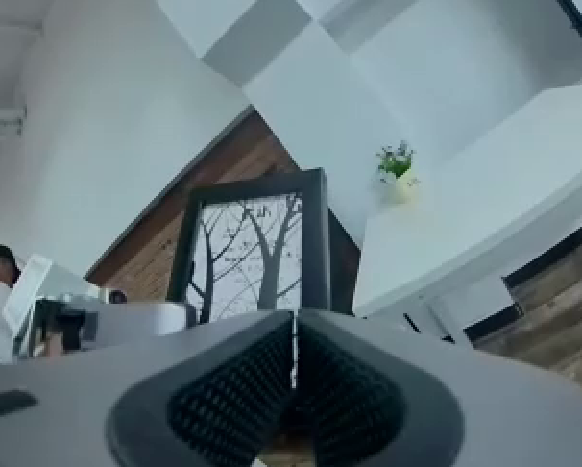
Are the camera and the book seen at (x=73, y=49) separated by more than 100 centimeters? I don't see a book.
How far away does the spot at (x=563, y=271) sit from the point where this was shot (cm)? The camera is 100.6 centimeters from the spot at (x=563, y=271).
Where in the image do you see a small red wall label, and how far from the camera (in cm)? I don't see a small red wall label.
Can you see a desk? yep
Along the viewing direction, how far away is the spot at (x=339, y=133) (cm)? 101.2 centimeters or so.
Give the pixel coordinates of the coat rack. I can't answer that: there isn't a coat rack in the photo.
